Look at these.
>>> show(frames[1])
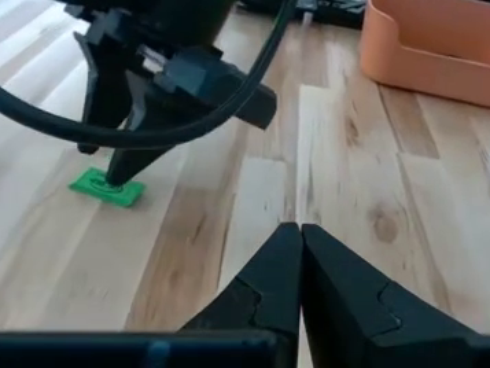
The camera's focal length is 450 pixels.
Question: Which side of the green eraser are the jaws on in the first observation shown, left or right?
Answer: right

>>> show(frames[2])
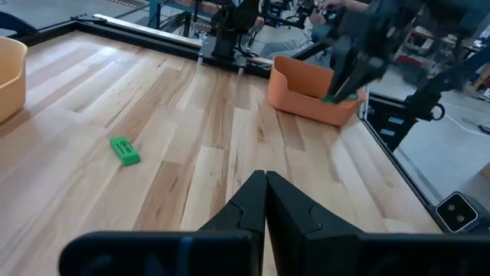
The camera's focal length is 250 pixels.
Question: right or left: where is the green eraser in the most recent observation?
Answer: left

